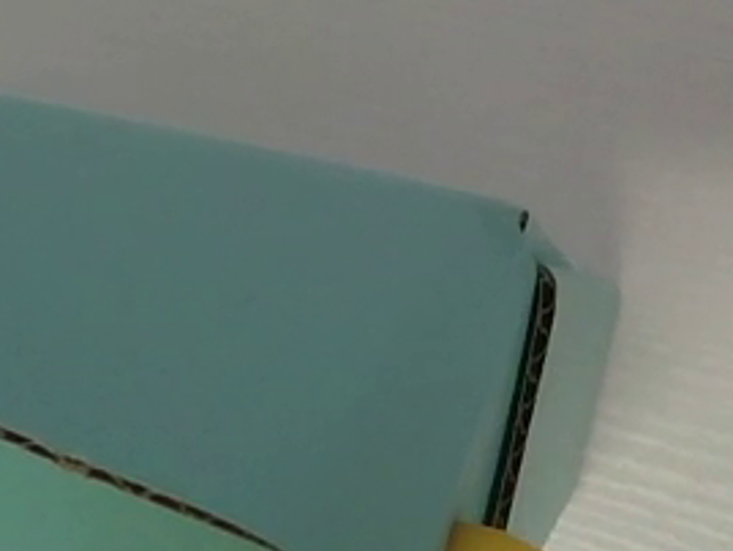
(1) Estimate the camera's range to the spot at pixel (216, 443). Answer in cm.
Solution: 7.9 cm, roughly.
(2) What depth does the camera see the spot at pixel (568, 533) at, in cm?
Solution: About 19.5 cm.
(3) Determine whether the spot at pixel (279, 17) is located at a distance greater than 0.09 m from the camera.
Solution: yes
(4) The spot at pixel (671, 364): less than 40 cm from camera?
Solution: yes
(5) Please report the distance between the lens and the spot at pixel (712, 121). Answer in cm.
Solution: Maybe 18.4 cm.
